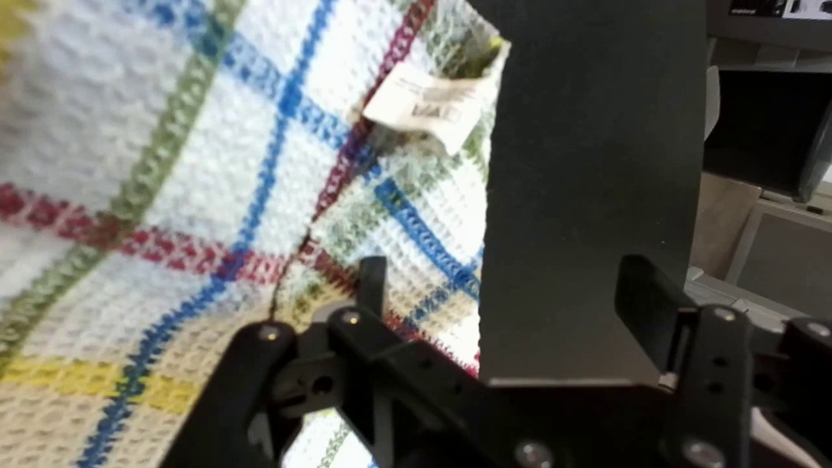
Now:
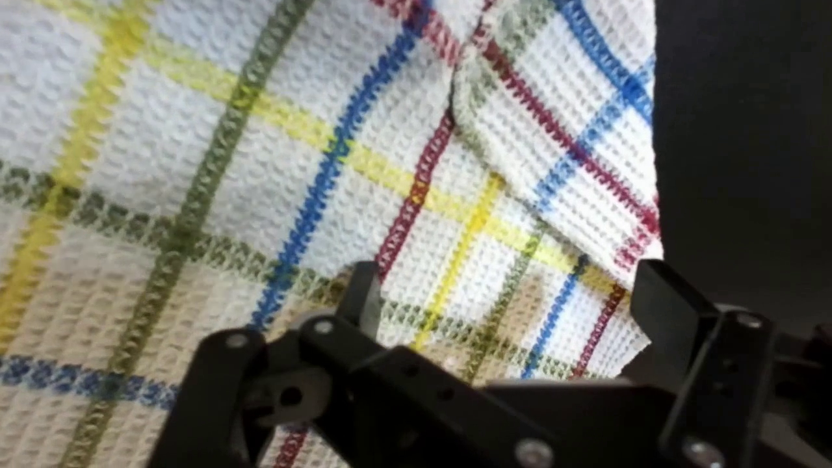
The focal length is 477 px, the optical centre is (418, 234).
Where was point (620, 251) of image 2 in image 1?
hidden
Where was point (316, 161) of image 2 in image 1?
[97, 410]
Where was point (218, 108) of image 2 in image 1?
out of view
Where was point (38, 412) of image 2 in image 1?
out of view
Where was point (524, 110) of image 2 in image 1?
hidden
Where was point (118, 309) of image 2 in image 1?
out of view
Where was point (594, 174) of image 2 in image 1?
hidden
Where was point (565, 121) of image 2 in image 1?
[398, 303]
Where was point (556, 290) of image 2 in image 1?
hidden
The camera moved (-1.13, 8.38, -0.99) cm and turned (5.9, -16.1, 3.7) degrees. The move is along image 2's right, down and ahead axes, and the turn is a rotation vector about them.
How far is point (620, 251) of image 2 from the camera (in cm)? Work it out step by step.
Match in image 1: hidden, so can't triangulate
Depth by eye ≈ 19.7 cm
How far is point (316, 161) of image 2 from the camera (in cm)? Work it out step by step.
Match in image 1: (97, 410)
Lens distortion: small
Without the rotation = (97, 410) rotated by (-5.9, 16.1, -3.7) degrees = (267, 456)
Disparity in y = 456 - 161 = 295 px
Pixels from centre = 456 - 234 = 222 px
Depth = (focal length × move down - pixels from centre × move ahead) / disparity = (477 × 8.38 - 222 × (-0.99)) / 295 = (3997.26 - (-219.78)) / 295 = 4217.04 / 295 = 14.3 cm
